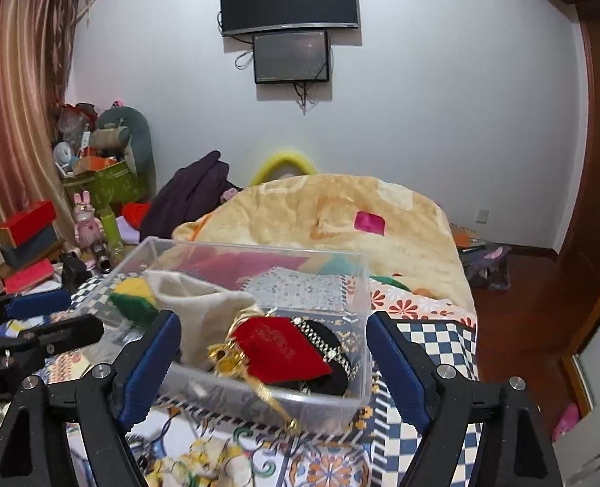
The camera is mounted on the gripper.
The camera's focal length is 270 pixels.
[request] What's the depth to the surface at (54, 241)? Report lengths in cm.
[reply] 83.1 cm.
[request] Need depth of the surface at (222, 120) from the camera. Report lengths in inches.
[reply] 57.1 in.
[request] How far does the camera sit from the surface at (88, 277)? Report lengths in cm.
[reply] 63.6 cm.
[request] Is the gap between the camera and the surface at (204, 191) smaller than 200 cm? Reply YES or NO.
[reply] YES.
